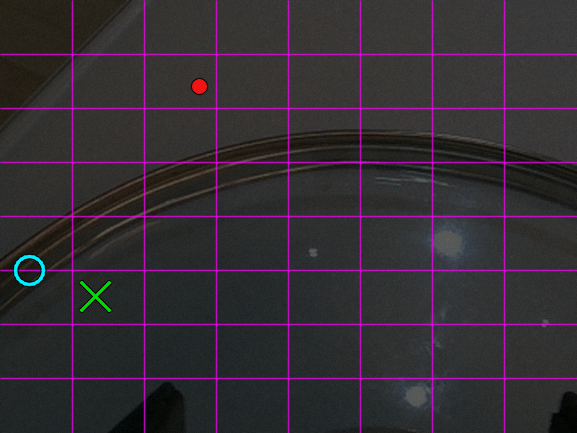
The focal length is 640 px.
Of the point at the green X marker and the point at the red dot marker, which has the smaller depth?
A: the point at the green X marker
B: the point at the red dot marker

A: the point at the green X marker

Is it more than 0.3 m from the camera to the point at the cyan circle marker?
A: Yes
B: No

B: No

